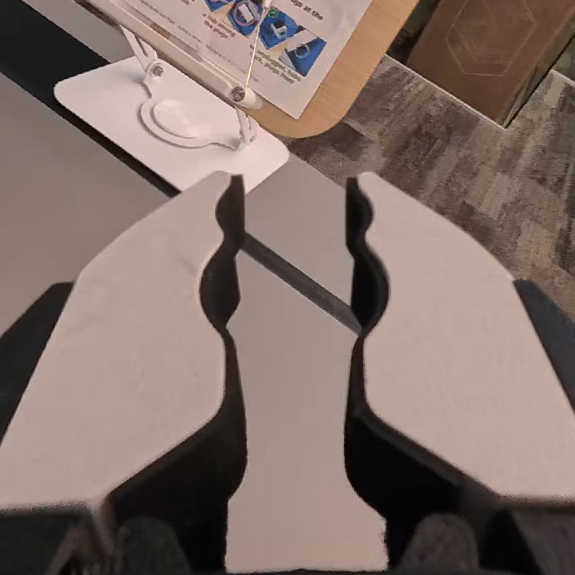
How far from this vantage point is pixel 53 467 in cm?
7.1

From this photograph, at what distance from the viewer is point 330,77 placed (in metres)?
0.44

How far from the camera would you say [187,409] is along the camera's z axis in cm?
7.6

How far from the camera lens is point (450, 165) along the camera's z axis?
7.493 feet

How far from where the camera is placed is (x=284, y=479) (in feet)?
1.40

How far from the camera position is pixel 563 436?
0.07 m

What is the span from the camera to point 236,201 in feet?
0.39

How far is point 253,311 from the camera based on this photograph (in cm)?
50.6
